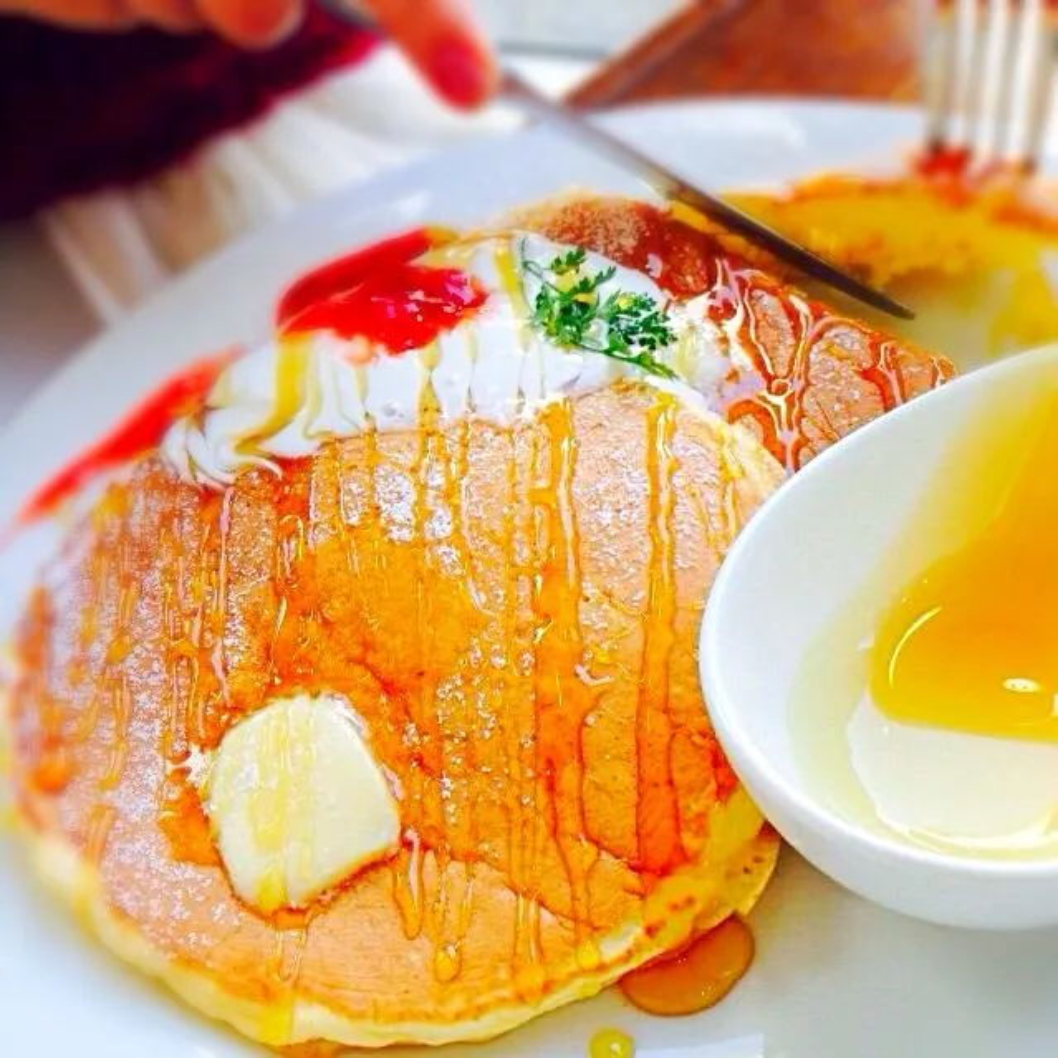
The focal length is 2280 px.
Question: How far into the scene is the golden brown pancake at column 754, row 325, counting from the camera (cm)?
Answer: The camera is 37.0 centimetres from the golden brown pancake at column 754, row 325.

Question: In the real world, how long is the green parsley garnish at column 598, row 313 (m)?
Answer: Roughly 0.030 metres at its longest.

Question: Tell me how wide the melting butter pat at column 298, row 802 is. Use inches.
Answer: Around 1.2 inches across.

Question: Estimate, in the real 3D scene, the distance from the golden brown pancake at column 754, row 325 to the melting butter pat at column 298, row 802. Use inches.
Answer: It's about 4.2 inches.

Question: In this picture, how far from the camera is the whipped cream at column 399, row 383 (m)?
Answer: 0.375 metres, roughly.

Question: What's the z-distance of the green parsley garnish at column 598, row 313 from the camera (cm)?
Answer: The green parsley garnish at column 598, row 313 sits about 37.2 centimetres away.

